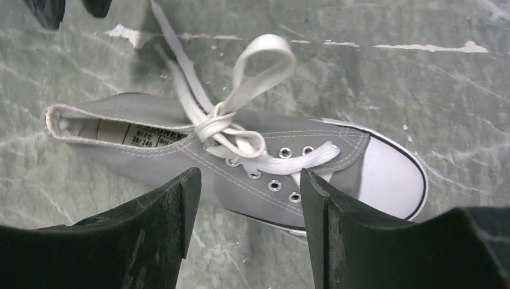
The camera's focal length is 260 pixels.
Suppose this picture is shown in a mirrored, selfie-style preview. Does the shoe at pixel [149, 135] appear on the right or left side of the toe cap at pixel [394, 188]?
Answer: right
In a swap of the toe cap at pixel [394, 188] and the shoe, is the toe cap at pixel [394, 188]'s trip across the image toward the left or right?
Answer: left
